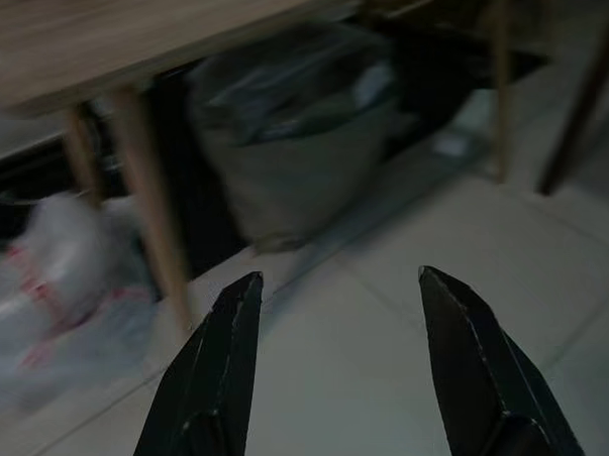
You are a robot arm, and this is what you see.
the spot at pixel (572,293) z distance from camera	38.5 inches.
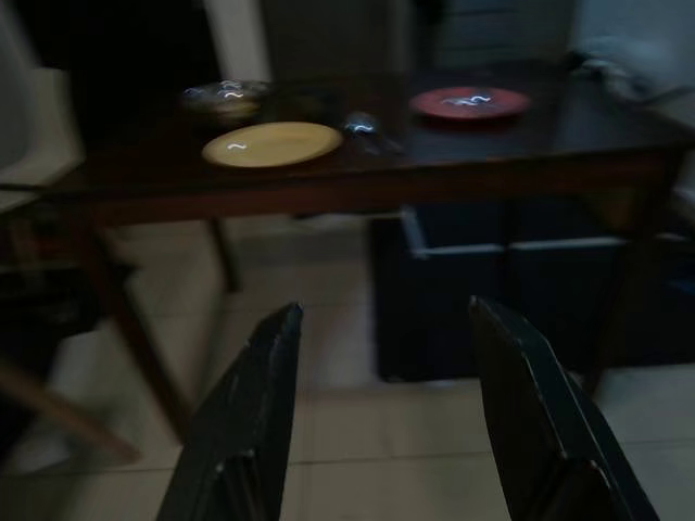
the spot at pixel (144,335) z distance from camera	33.2 inches.
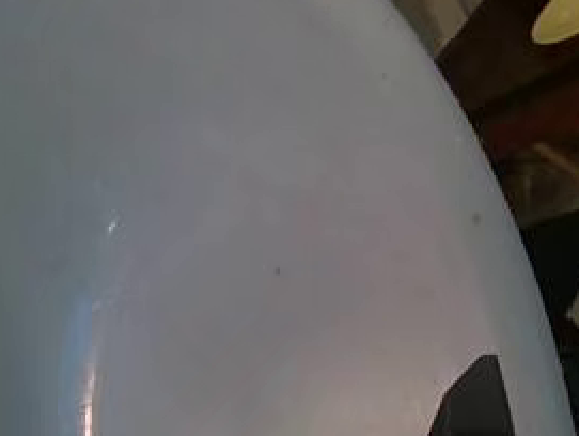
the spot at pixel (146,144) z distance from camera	5.2 inches.
